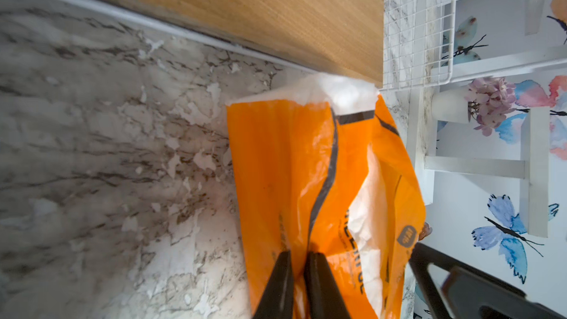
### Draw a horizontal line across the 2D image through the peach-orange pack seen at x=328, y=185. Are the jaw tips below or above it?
below

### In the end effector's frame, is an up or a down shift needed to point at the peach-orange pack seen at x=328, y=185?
up

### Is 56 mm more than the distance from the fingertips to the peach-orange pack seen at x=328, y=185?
yes

